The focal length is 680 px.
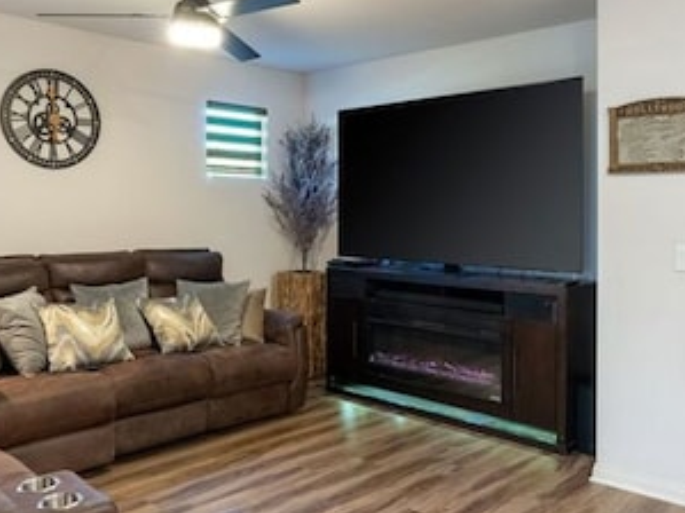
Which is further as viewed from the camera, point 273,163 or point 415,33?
point 273,163

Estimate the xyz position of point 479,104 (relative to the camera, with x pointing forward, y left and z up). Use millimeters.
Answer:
(4282, -888, 988)

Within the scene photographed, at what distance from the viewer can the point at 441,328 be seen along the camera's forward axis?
14.9ft

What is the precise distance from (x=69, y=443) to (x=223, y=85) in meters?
2.99

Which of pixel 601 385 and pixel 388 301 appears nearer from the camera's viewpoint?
pixel 601 385

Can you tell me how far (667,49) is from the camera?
3.18 meters

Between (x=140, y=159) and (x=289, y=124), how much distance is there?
1467mm

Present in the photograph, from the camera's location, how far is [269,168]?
5.85 m

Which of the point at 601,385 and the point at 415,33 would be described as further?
the point at 415,33

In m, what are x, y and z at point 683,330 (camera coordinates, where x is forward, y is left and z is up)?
(3.22, -1.64, -0.35)

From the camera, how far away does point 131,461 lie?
12.8 feet

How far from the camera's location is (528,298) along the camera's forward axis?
4021 mm

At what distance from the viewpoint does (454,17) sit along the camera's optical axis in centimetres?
423

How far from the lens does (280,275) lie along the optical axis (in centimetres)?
569

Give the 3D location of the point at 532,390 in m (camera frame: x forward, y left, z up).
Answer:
(4.01, -1.12, -0.77)

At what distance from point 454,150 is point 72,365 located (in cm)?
263

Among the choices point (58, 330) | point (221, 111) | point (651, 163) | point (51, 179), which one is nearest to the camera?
point (651, 163)

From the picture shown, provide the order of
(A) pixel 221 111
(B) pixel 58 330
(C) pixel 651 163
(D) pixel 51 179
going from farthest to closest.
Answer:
(A) pixel 221 111, (D) pixel 51 179, (B) pixel 58 330, (C) pixel 651 163

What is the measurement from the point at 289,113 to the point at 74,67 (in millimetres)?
1917

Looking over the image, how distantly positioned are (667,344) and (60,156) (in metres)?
3.88

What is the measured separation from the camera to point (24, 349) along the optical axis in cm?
375

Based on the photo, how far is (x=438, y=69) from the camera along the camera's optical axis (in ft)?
16.8

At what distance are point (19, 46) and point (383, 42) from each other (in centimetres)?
244
